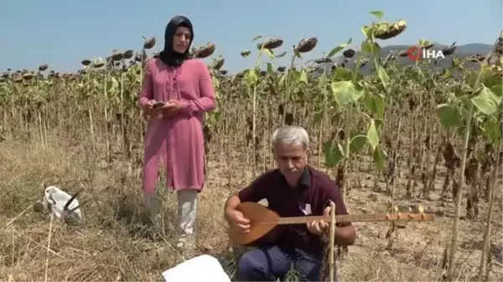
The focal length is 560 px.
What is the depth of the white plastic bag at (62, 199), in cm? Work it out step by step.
Opposite edges: (43, 196), (82, 218)
Real span ≈ 28.5 cm
Span in the image = sqrt((82 - 43)^2 + (218 - 196)^2) = 45 px
Depth = focal length * real span / span in the image = 560 * 28.5 / 45 = 354.7 cm
